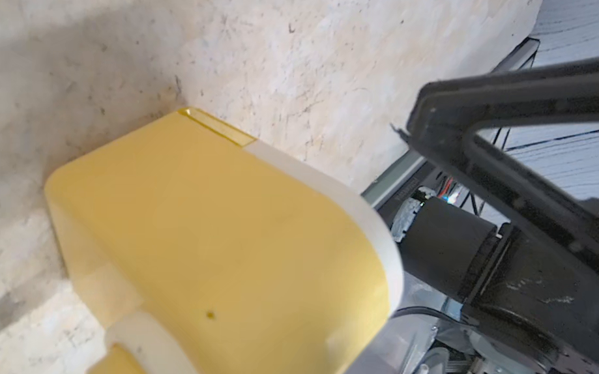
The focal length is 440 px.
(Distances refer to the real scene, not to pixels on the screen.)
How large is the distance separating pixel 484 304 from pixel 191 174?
0.273 metres

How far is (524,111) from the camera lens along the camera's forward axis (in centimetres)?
12.3

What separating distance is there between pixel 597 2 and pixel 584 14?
0.045 feet

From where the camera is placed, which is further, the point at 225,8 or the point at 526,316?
the point at 526,316

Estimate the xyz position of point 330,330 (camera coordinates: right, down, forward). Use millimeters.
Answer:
(5, 27, 98)

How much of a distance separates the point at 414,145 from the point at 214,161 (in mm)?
55

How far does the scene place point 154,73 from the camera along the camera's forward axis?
0.413ft

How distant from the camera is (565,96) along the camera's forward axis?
11.7cm

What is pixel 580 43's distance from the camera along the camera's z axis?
558mm

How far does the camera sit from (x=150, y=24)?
0.117 m

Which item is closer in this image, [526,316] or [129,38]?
[129,38]

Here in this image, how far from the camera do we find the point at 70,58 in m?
0.100

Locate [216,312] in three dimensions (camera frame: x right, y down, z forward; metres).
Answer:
(-0.017, 0.023, 0.087)

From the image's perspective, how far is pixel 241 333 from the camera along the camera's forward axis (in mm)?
87

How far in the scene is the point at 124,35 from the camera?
0.111 meters

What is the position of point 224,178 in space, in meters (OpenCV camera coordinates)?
(-0.020, -0.002, 0.113)

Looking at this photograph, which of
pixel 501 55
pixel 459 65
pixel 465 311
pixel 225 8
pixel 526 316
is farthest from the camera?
pixel 501 55

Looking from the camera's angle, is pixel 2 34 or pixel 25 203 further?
pixel 25 203

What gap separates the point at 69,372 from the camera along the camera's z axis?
15.2 centimetres

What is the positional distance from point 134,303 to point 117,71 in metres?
0.060

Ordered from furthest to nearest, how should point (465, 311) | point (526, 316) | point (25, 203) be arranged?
point (465, 311) → point (526, 316) → point (25, 203)
